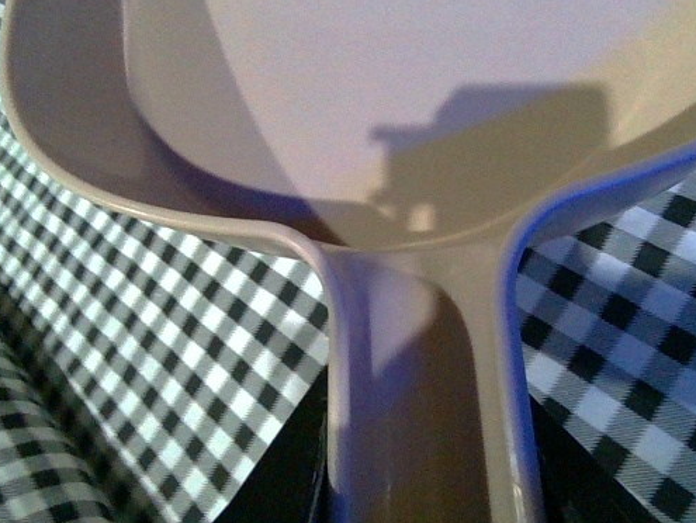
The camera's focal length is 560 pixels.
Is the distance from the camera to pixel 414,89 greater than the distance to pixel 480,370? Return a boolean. true
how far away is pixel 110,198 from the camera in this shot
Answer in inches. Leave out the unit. 4.5
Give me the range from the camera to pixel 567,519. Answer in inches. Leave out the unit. 2.6
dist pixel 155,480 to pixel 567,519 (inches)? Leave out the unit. 9.0
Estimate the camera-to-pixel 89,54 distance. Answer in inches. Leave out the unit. 7.5
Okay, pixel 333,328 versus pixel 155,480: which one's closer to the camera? pixel 333,328
